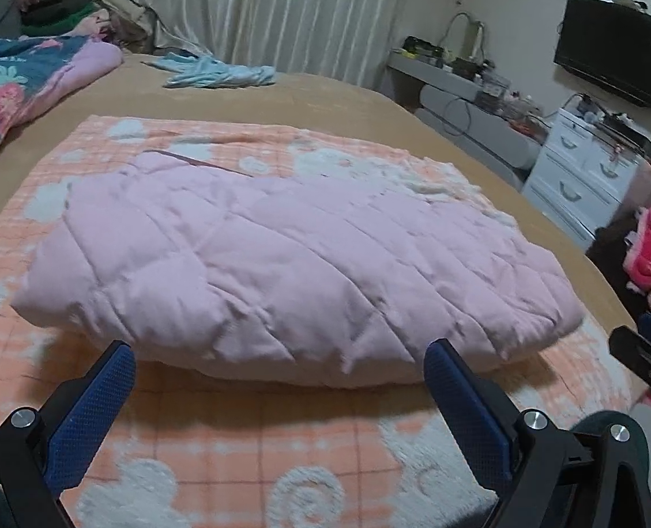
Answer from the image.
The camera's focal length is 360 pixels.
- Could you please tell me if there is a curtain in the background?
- Yes, there is.
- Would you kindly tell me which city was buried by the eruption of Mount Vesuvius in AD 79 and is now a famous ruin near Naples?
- That city was Pompeii.
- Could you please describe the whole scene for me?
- A puffy, pale pink quilted item lies on an orange and white checked blanket spread over a bed, with two dark gripper fingers in the foreground. Behind the bed are a pale curtain, a shelf crowded with small items, a white set of drawers and a wall-mounted screen. Other fabrics lie at the far side of the bed.
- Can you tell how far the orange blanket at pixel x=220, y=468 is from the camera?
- around 227 mm
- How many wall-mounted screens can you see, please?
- There is one wall-mounted screen.
